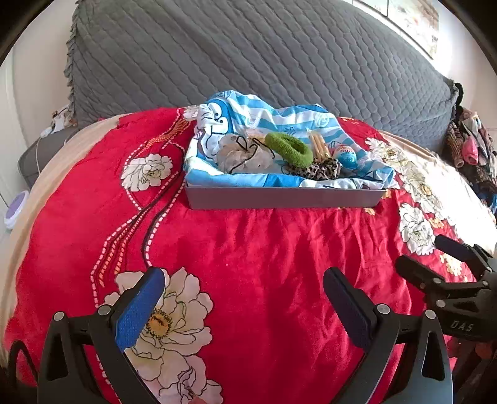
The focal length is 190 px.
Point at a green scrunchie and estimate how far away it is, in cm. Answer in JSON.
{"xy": [289, 149], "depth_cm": 24.9}
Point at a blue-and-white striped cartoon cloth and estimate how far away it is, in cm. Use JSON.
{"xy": [248, 109], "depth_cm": 35.0}
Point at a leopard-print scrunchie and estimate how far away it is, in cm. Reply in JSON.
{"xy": [320, 169], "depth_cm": 27.2}
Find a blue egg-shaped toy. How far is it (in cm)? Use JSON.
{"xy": [346, 157], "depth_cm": 27.8}
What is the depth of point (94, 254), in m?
0.164
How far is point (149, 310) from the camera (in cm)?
8.2
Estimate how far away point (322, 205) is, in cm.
26.4
